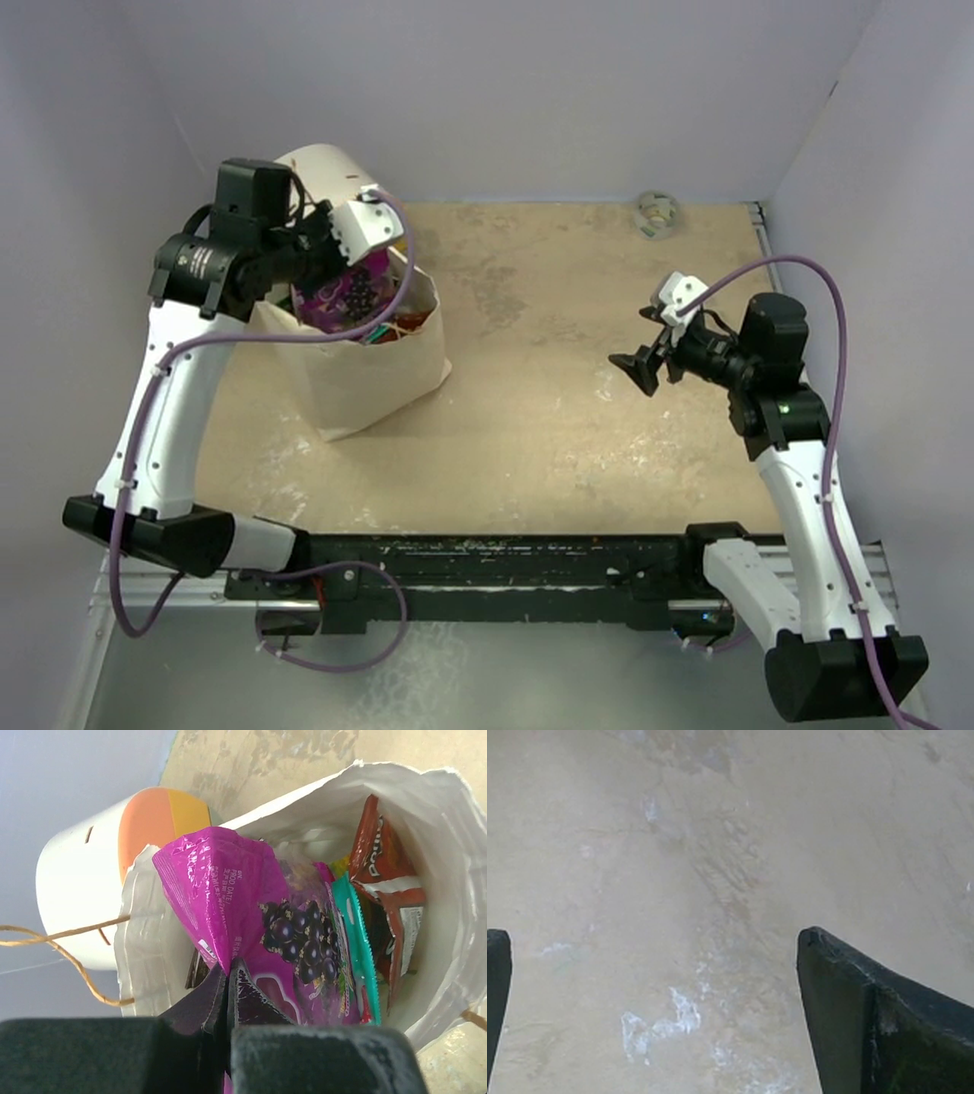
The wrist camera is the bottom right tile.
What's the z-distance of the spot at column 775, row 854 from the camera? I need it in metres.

0.475 m

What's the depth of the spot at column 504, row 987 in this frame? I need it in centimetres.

14.0 cm

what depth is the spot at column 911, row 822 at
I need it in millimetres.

532 mm

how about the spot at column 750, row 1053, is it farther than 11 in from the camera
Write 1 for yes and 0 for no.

1

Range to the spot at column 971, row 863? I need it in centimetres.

53.8 cm

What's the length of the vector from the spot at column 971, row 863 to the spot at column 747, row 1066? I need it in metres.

0.281 m

